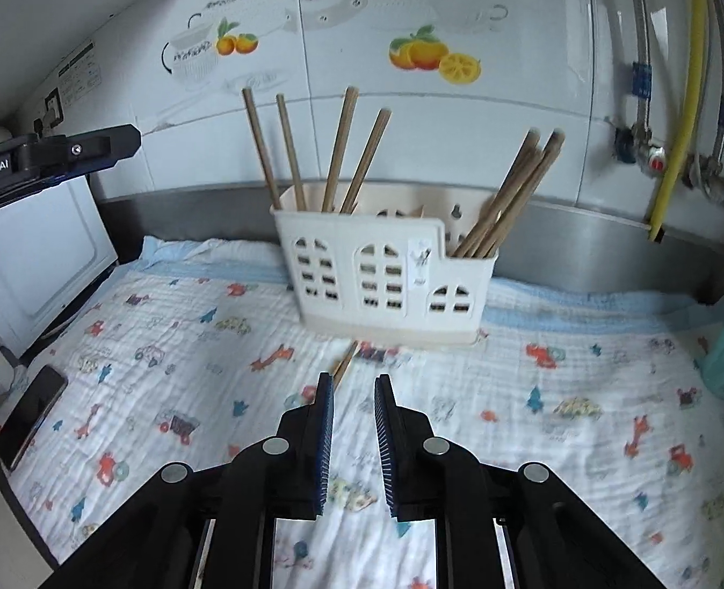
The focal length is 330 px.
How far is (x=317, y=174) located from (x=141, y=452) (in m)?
0.381

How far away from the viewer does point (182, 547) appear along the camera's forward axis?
0.148ft

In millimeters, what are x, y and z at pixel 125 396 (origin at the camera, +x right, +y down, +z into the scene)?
(-258, 111, 282)

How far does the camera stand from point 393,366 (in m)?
0.306

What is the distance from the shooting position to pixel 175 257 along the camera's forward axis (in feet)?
1.601

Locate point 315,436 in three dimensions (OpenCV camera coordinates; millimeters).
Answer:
(-12, 38, 83)

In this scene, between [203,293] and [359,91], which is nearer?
[359,91]

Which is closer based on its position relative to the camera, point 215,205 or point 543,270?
point 543,270

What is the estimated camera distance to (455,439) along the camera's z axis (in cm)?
24.4

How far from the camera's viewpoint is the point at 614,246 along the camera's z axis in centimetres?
32.0

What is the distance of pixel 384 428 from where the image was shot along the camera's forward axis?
0.294 ft

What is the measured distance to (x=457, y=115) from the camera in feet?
1.044

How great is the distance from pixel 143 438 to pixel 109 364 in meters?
0.137

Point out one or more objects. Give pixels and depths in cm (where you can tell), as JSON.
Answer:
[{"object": "white plastic utensil holder", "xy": [383, 274], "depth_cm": 28.0}, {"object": "white board", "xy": [50, 253]}, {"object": "phone", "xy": [29, 414]}, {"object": "patterned cloth", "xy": [593, 446], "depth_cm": 21.3}]

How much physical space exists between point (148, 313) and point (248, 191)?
0.727 feet

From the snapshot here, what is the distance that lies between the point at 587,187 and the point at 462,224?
0.626 ft

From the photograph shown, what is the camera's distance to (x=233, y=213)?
0.445m

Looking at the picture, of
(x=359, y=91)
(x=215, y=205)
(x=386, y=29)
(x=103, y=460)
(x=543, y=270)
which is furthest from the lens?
(x=215, y=205)
